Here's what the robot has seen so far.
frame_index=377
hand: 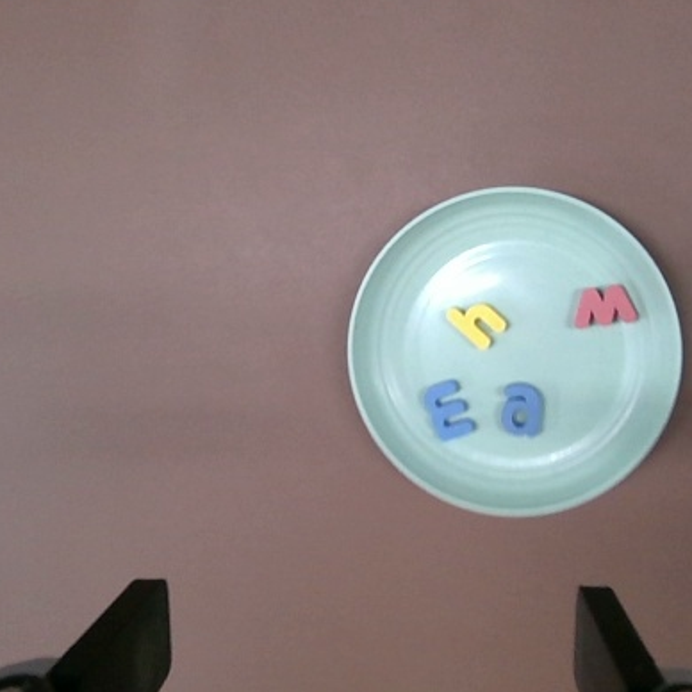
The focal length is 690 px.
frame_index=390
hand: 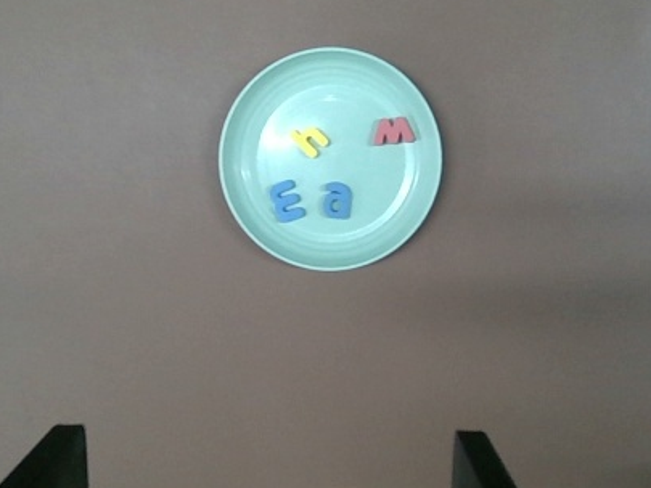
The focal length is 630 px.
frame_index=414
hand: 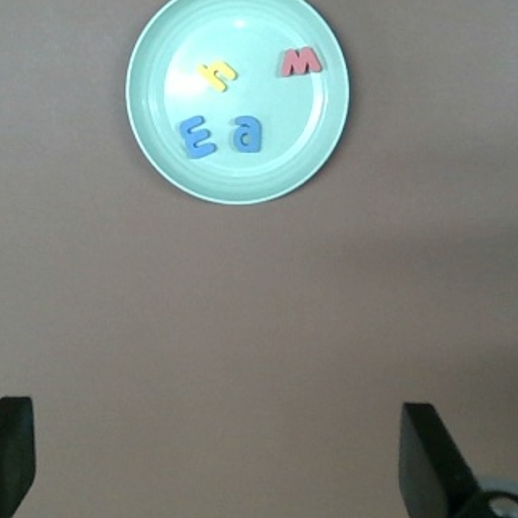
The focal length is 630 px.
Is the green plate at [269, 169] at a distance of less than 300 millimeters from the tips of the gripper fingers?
No.
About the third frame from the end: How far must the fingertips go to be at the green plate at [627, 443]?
287 millimeters.
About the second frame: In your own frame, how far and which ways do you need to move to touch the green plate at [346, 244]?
Right 43 millimeters, then up 9 millimeters, then forward 421 millimeters.
